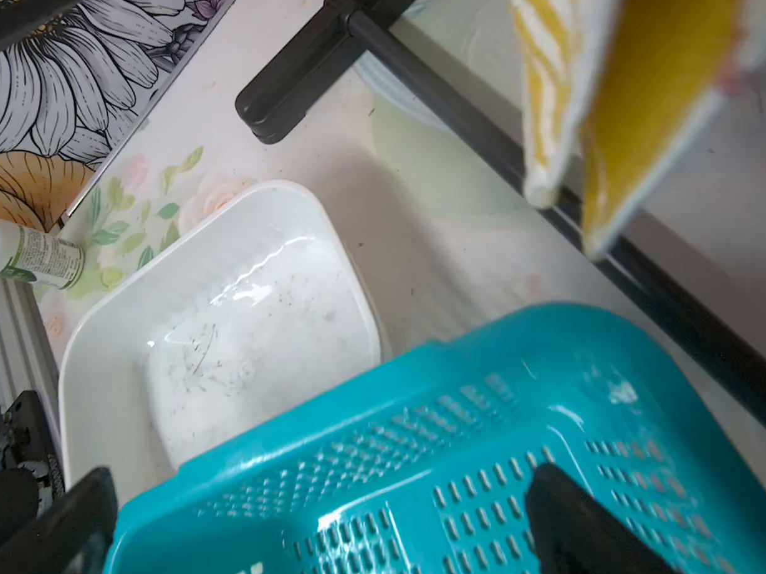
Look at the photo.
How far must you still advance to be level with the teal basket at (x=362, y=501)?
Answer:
4.1 in
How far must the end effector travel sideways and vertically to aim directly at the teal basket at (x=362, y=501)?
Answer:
1.0 in right; 6.4 in down
